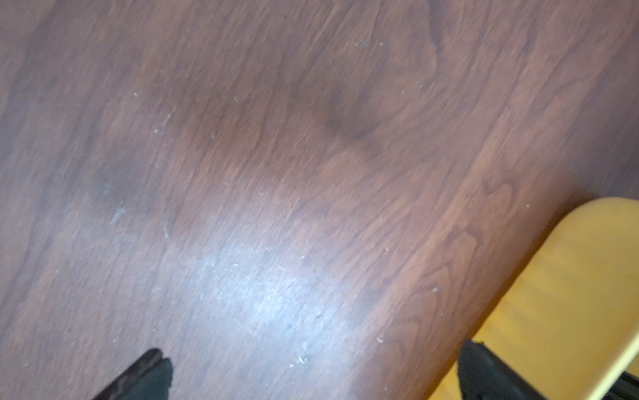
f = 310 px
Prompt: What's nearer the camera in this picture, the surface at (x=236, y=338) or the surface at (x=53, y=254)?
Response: The surface at (x=53, y=254)

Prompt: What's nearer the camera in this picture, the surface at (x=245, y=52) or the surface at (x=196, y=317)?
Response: The surface at (x=245, y=52)

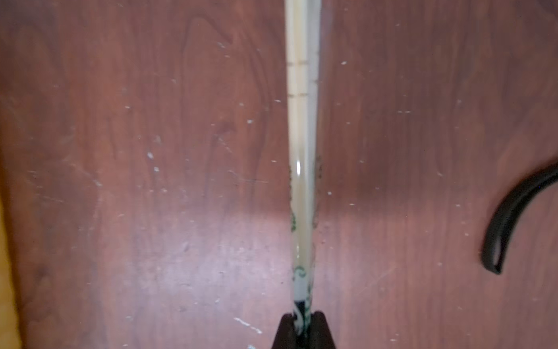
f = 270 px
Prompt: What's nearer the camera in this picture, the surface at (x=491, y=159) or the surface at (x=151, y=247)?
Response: The surface at (x=491, y=159)

